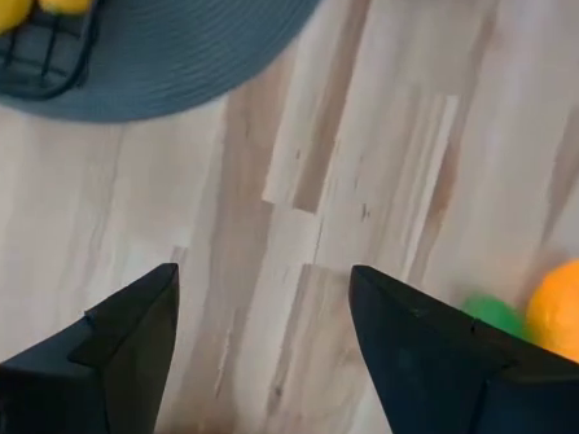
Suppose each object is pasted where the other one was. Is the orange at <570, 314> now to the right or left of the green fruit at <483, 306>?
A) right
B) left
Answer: B)
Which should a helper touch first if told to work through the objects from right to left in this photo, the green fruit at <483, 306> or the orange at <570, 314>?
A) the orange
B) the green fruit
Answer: A)
